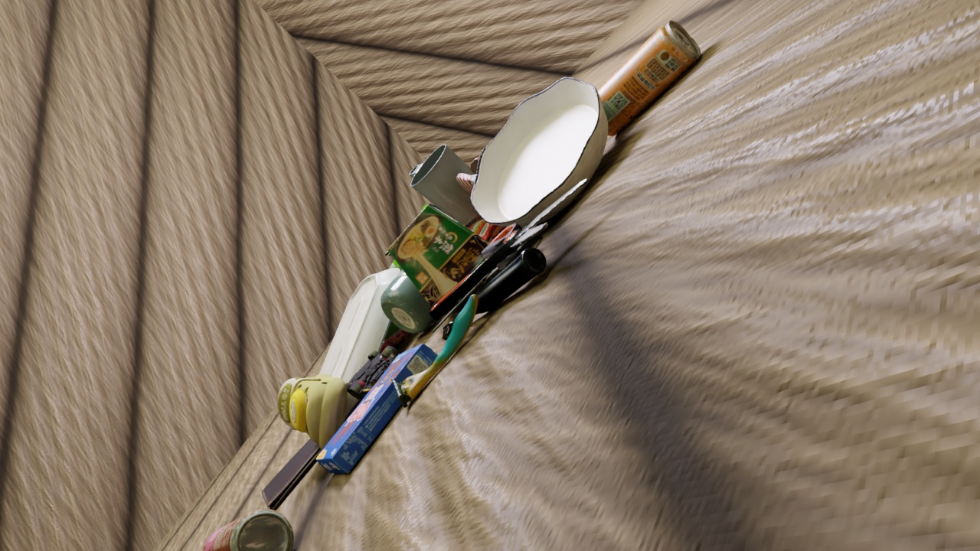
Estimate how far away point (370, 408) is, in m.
0.757
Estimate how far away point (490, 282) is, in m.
0.822
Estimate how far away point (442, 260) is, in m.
0.848
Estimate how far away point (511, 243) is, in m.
0.699
